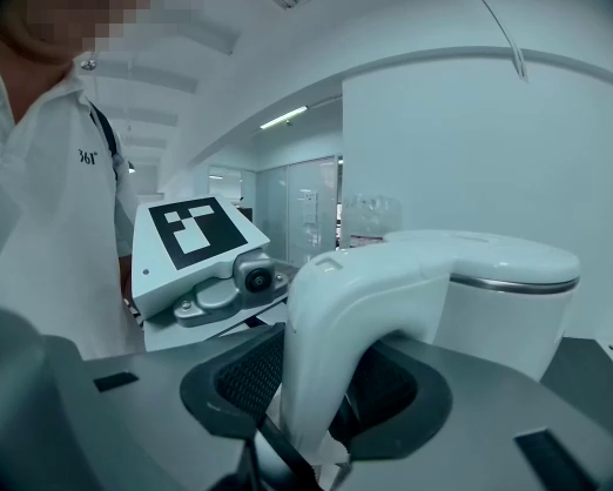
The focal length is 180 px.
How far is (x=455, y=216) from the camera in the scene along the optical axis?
0.648 meters

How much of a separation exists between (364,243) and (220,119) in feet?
7.761

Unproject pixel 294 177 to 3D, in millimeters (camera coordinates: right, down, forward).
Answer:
(-282, -1514, 3797)

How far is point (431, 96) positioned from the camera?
584mm

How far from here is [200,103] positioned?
2266 millimetres

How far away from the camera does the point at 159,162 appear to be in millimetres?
3536

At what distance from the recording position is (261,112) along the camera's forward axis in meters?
1.337

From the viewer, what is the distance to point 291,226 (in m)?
4.083

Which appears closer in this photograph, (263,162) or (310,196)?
(310,196)

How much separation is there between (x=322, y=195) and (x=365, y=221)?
2936 millimetres

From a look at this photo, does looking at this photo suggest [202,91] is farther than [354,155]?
Yes

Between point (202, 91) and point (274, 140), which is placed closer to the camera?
point (202, 91)

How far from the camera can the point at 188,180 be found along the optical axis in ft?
11.336

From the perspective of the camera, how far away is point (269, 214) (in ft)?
14.837

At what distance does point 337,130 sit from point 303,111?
72.5cm

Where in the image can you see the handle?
(341, 337)

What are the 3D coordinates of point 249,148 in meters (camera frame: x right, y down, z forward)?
(-1.490, -2.499, 4.114)

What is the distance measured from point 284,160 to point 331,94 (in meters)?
2.931
